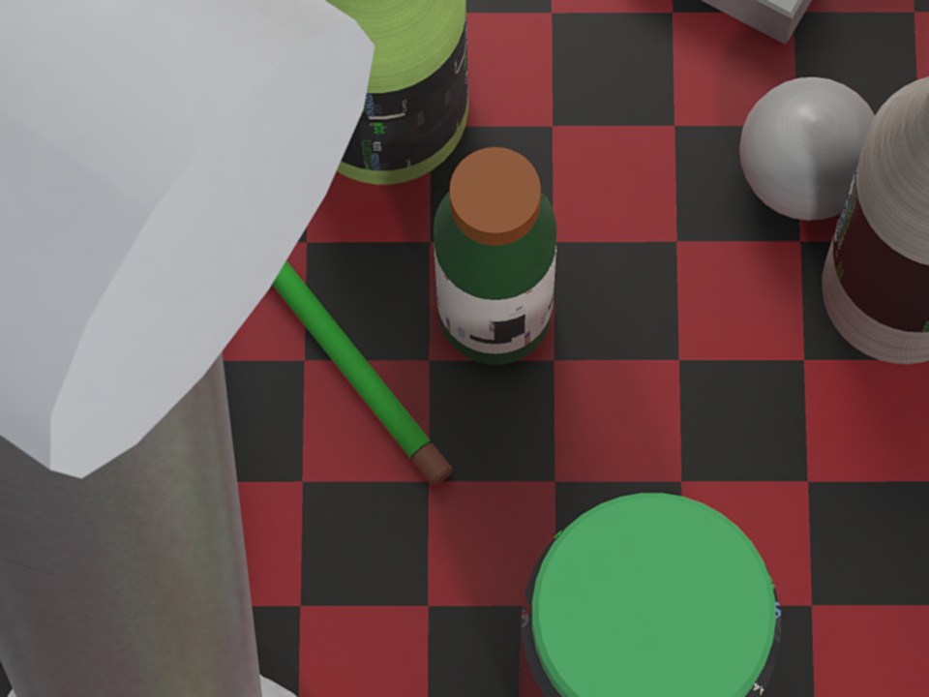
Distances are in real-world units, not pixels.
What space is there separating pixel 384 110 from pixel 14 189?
2.131 ft

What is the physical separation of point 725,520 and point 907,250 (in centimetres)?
12.2

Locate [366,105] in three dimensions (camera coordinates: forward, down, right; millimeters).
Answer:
(1086, -85, -34)

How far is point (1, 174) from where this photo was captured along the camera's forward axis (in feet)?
1.462

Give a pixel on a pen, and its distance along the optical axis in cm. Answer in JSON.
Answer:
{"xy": [361, 376], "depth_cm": 113.3}

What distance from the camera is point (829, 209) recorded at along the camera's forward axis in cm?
112.8

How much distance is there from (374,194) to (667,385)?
0.132 metres

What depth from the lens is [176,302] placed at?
479 millimetres

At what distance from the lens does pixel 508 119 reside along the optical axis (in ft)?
3.845

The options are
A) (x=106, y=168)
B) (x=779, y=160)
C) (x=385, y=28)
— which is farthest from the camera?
(x=779, y=160)

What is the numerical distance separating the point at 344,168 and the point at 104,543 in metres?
0.555

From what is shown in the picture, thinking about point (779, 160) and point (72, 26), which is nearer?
point (72, 26)

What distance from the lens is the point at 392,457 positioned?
1.135m

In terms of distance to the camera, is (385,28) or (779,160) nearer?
(385,28)

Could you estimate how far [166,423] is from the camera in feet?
1.884

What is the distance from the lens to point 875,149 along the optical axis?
3.321ft

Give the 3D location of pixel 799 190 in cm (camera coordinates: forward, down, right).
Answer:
(112.0, -5.7, 12.1)

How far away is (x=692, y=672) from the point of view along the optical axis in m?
0.956
